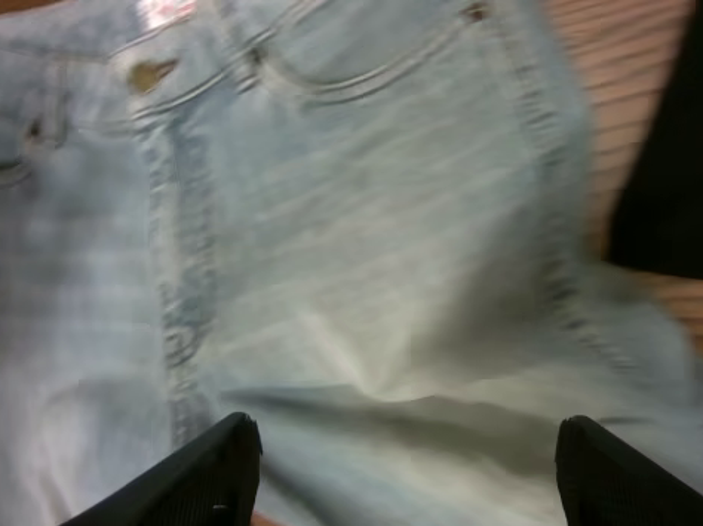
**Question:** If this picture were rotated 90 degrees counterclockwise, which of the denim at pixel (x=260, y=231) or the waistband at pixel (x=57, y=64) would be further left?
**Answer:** The waistband

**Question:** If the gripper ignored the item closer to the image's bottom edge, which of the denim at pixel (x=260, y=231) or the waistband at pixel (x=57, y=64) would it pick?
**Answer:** The waistband

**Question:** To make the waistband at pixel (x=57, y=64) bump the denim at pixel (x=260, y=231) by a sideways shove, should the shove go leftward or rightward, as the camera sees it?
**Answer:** Rightward

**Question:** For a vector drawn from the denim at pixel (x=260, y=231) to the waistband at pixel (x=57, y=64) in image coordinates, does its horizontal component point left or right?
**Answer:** Left

